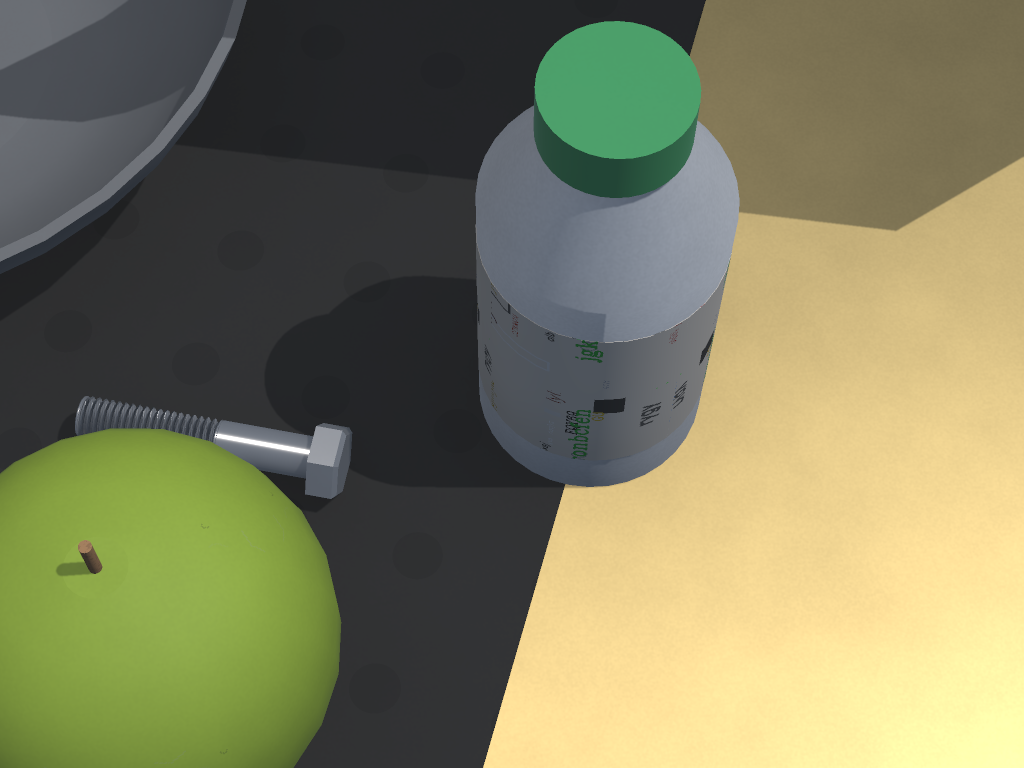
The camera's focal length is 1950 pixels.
**What's the camera's distance to the bottle seen at (601, 259)? Measure in inches. Answer in JSON.**
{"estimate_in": 14}

**Which is nearer to us in this shot, the bolt seen at (241, 439) or the point at (262, 752)? Answer in JSON.**
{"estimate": "point at (262, 752)"}

**Tell which is farther away: the point at (503, 680) or the point at (175, 681). Answer in JSON.**
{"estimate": "point at (503, 680)"}

**Give the depth of the point at (839, 487) relative to the camera. Measure in inches. Answer in JSON.**
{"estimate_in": 18}

**Tell me the distance between the point at (187, 356) and the bottle seen at (601, 259). Measure in inches. Answer in JSON.**
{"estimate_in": 5}

**What's the straight distance from the point at (503, 680) over to the bolt seen at (241, 439)? Measure in inches. Answer in JSON.**
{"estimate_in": 3}

